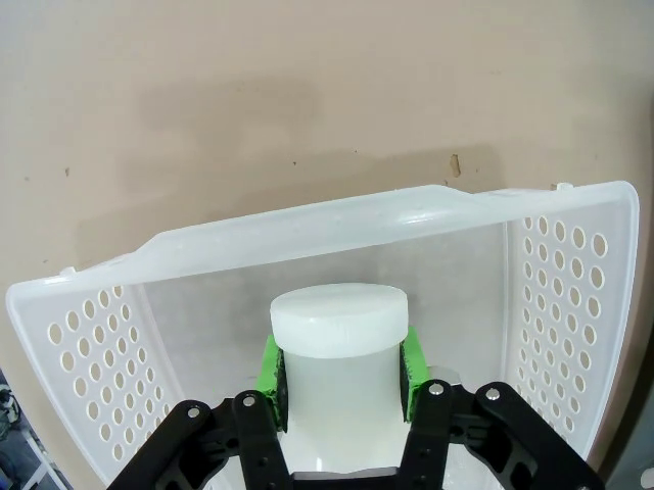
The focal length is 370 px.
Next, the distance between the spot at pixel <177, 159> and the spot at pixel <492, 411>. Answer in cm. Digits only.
15.5
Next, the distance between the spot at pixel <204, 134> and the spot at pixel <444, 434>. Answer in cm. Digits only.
14.5
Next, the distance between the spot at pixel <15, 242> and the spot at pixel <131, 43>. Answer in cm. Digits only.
12.8
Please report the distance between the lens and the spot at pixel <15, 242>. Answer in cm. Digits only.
15.9
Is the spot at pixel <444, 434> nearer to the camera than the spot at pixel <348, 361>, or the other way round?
spot at pixel <444, 434>
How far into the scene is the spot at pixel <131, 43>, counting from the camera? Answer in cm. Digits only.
13.8
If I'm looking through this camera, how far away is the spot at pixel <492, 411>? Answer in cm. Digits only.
9.1
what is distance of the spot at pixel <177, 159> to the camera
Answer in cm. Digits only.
15.3
